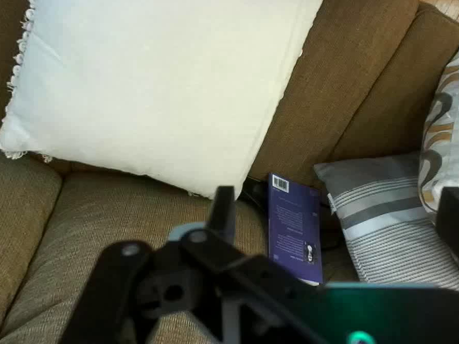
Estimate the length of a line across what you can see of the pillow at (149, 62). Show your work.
Actual span ≈ 42.8 cm
Opposite edges: (21, 37), (284, 89)
Apparent span = √((284 − 21)² + (89 − 37)²) = 268 px
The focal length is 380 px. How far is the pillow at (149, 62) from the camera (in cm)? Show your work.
Depth = focal length × actual span ÷ apparent span = 380 × 42.8 ÷ 268 = 60.7 cm
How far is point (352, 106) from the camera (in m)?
0.88
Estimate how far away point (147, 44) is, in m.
0.60
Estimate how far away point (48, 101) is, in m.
0.60
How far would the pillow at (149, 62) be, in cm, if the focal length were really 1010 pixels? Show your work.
Depth = focal length × actual span ÷ apparent span = 1010 × 42.8 ÷ 268 = 161.3 cm
